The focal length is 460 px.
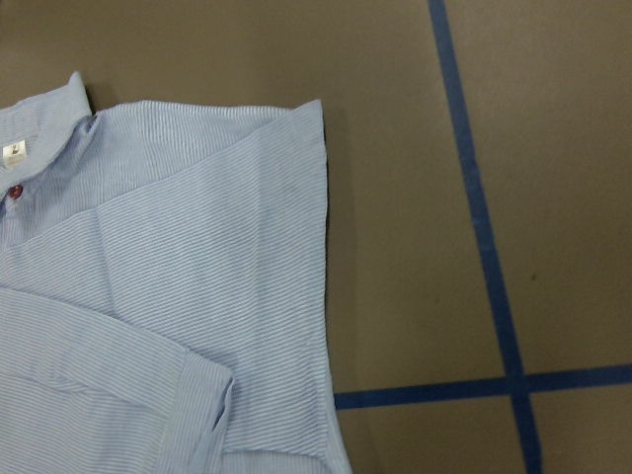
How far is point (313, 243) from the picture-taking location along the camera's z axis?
291mm

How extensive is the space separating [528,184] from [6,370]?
404 millimetres

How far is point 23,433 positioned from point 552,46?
1.489 feet

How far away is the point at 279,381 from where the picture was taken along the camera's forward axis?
28.6cm

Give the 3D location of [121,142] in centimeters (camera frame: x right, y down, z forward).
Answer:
(-15.2, -7.2, 35.5)

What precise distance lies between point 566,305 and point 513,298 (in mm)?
27

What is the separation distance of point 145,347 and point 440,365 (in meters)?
0.200

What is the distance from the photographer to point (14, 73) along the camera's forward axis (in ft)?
1.335

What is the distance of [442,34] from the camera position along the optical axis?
29.3 cm

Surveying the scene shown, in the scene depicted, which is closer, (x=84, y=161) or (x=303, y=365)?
(x=303, y=365)

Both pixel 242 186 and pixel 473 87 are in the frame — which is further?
pixel 242 186

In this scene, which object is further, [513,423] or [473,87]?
[473,87]

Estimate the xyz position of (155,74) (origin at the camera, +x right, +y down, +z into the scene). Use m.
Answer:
(-0.127, -0.127, 0.359)

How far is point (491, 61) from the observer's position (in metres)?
0.281

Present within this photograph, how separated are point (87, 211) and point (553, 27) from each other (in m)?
0.347

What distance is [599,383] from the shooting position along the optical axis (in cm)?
24.0

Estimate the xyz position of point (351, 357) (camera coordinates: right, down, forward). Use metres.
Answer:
(0.021, 0.076, 0.282)

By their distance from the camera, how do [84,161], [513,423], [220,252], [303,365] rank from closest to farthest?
[513,423], [303,365], [220,252], [84,161]

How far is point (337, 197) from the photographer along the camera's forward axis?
0.981ft

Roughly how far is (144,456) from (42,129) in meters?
0.269

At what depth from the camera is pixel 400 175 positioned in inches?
11.35

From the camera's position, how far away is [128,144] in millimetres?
352

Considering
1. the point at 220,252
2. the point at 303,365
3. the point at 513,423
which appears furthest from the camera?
the point at 220,252
